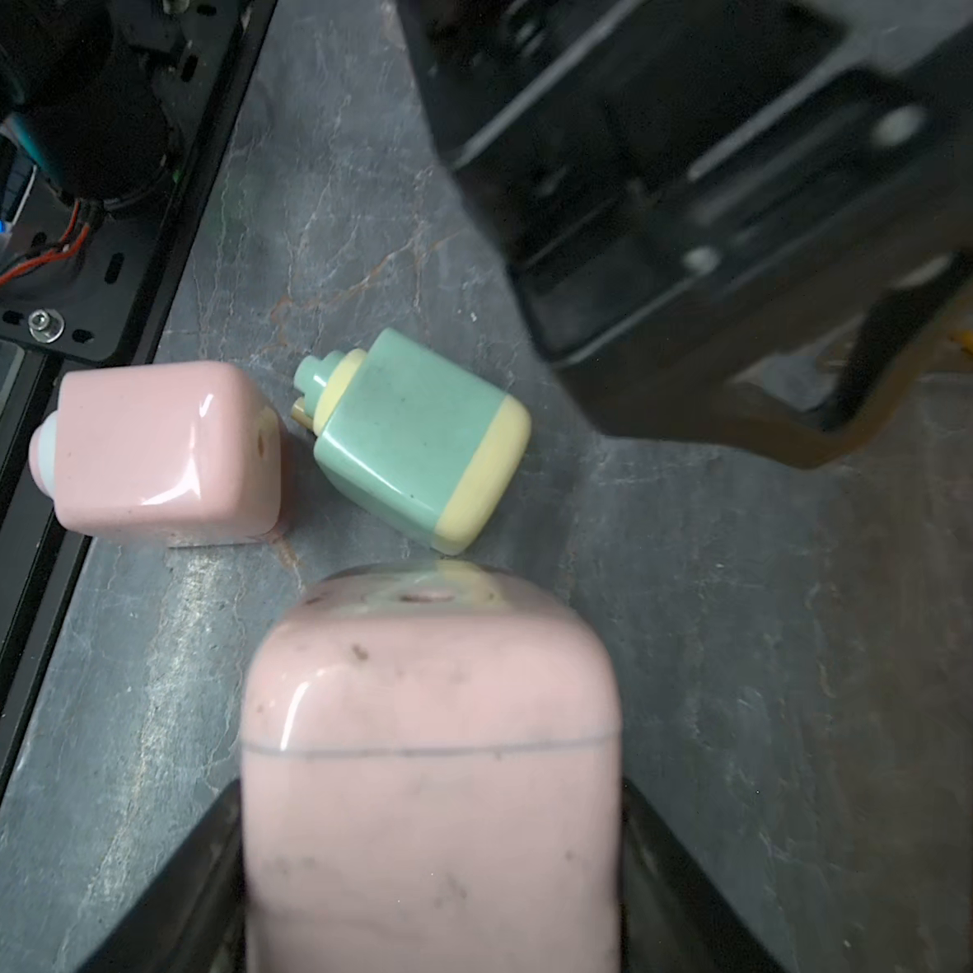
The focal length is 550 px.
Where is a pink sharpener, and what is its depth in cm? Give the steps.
Location: (430, 728)
Edge pixels: (240, 774), (620, 774)
Apparent span = 620 - 240 = 380 px
Actual span ≈ 5.2 cm
Distance = focal length × actual span / apparent span = 550 × 5.2 / 380 = 7.5 cm
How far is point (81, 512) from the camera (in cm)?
18.4
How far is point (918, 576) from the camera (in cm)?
26.2
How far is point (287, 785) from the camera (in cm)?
7.2
